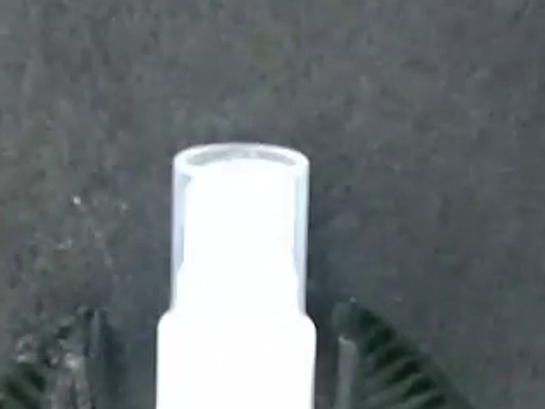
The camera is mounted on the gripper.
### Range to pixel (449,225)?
5.3 inches

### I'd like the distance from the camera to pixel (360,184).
5.0 inches

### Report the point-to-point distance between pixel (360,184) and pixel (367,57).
0.8 inches

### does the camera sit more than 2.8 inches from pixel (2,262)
yes

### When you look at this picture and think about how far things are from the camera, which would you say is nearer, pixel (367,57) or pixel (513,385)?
pixel (367,57)

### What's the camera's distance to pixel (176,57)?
4.5 inches

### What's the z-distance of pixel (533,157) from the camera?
5.2 inches

